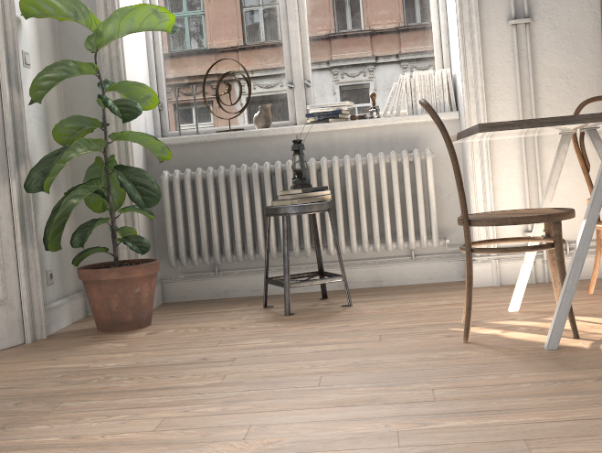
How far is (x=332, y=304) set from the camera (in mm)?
4123

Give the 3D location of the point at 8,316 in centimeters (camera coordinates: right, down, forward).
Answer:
(-132, 40, 370)

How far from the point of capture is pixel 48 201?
4.13 m

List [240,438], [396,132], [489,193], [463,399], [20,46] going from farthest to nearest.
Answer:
1. [396,132]
2. [489,193]
3. [20,46]
4. [463,399]
5. [240,438]

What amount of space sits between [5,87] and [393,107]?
2034 millimetres

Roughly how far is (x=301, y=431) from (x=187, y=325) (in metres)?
1.84

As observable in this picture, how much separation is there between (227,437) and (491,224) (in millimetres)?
1306

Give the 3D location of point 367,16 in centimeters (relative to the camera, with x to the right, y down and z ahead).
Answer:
(39, -123, 473)

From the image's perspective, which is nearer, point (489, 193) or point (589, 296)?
point (589, 296)

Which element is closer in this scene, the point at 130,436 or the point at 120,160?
the point at 130,436

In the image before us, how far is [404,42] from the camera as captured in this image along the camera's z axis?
4723 mm

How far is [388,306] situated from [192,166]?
4.82 ft

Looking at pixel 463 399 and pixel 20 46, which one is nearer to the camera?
pixel 463 399

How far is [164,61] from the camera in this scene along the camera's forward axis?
4.86m

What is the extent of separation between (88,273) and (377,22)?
2.22 metres

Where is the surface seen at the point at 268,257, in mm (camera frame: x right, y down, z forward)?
(-169, 160, 4197)

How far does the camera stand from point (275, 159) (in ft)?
15.1

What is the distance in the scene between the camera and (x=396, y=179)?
14.3ft

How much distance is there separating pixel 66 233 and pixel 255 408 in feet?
7.56

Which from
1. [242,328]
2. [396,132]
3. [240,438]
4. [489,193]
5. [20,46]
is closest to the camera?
[240,438]

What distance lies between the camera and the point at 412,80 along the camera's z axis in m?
4.50

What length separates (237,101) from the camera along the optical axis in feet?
15.1

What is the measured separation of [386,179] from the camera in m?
4.55
